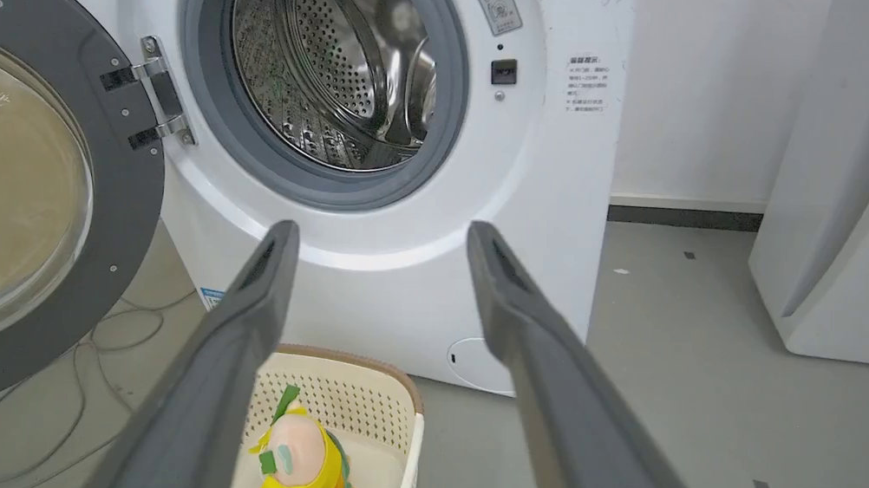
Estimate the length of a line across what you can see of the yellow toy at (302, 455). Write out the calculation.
Physical size ~ 10.3 cm
Endpoints: (258, 455), (345, 455)
Size in the image = 345 - 258 = 87 px
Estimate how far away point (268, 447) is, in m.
0.464
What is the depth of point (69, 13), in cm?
42.1
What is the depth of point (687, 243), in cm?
84.0
